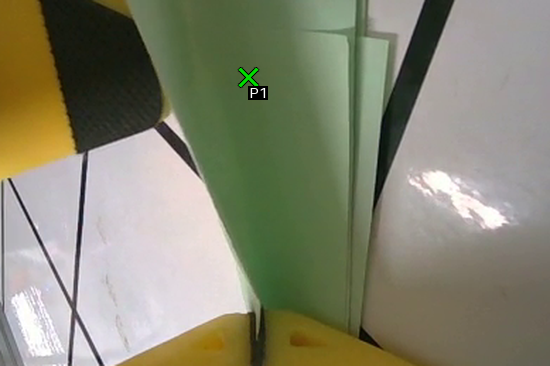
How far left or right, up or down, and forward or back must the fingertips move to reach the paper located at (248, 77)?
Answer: Should be 0.002 m left, 0.042 m up and 0.016 m forward.
